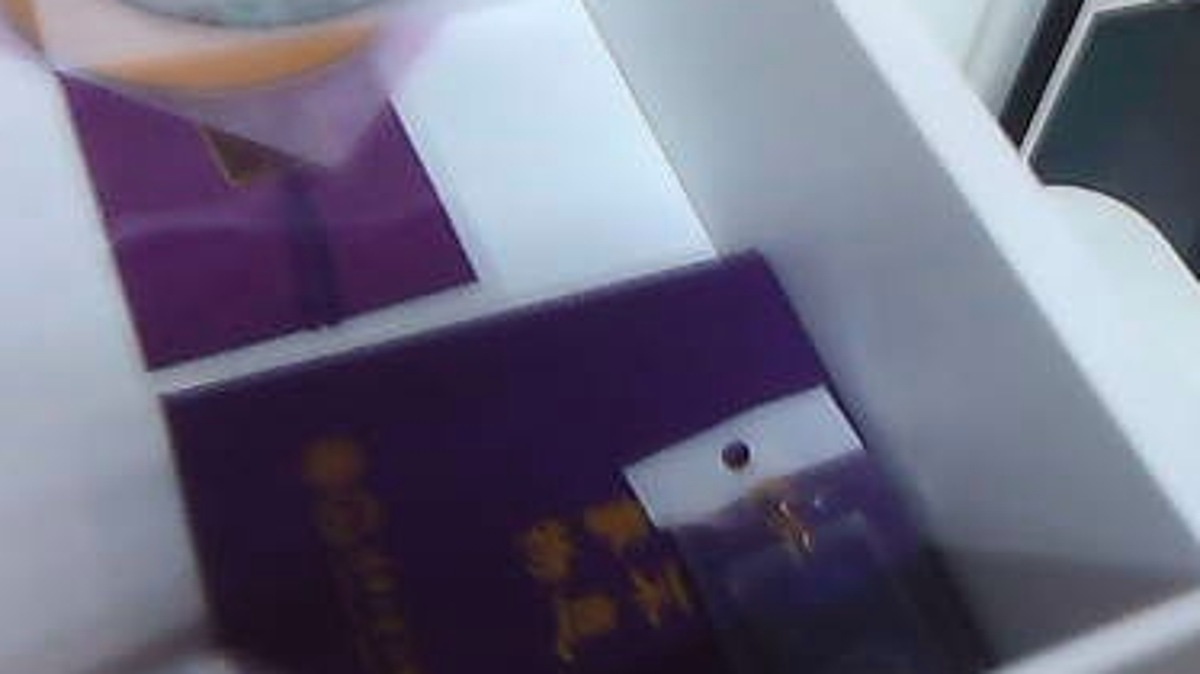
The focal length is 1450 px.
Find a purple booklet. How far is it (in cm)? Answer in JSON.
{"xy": [245, 242], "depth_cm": 38.6}
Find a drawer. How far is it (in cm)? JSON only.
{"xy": [704, 81], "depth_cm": 39.8}
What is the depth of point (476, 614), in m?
0.305
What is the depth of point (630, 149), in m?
0.435
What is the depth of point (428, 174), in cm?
41.4
